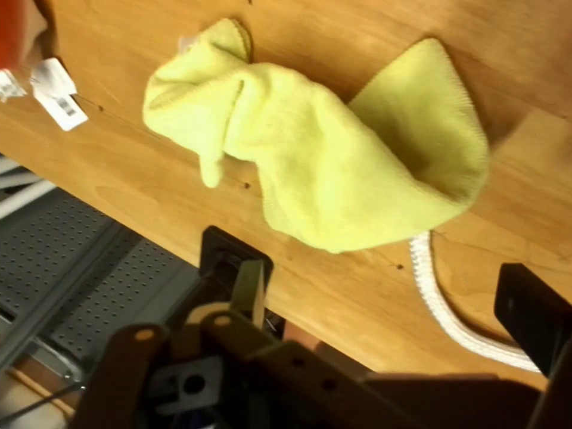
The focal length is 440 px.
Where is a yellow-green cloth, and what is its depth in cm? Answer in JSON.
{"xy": [372, 164], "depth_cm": 21.1}
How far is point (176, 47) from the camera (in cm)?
30.6
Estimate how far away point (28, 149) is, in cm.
49.2
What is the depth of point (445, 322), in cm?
33.7
